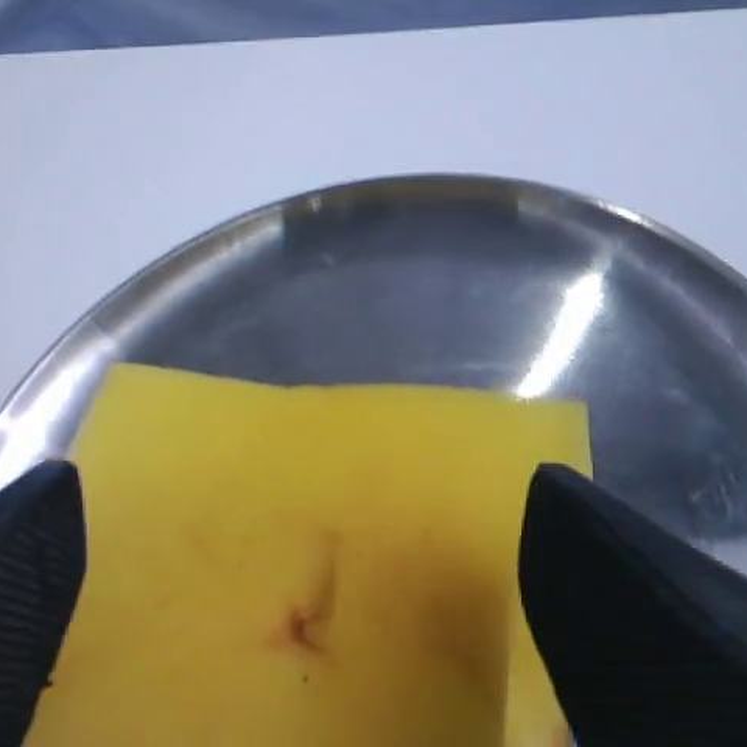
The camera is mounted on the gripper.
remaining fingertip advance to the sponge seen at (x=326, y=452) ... 55 mm
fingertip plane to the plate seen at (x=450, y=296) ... 154 mm
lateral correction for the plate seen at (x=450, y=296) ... right
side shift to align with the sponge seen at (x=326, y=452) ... 7 mm right
